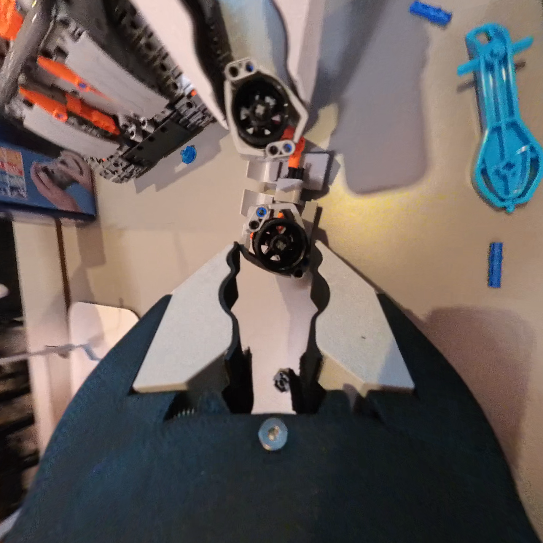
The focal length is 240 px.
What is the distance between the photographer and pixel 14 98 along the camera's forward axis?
6.10 inches

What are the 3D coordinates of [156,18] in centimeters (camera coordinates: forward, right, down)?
(10.2, -4.9, -10.9)

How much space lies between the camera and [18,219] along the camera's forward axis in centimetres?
27.4

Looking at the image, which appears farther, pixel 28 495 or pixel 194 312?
pixel 194 312

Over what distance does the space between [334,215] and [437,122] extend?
77 mm

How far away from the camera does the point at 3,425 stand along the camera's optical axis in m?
1.365

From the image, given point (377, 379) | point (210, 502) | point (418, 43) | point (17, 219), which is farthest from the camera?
point (17, 219)

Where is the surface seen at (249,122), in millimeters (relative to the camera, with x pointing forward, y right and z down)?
(128, -12, -81)

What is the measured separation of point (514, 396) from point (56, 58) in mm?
317

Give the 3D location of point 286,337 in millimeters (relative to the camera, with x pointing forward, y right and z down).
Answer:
(191, 12, 53)

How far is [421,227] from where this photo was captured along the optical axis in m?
0.142

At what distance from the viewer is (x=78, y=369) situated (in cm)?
34.6

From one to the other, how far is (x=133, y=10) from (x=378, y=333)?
22.7 cm

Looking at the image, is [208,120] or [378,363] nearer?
[378,363]

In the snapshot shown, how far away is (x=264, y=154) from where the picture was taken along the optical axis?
0.415 feet

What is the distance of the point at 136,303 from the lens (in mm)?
281

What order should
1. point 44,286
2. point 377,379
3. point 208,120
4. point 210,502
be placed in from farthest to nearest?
point 44,286, point 208,120, point 377,379, point 210,502

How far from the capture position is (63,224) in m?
0.323

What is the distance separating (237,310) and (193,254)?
71 mm

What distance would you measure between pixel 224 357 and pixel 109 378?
0.030 m

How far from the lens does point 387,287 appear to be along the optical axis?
153mm

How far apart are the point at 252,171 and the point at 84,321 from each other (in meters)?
0.320

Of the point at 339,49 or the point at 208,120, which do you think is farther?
the point at 208,120
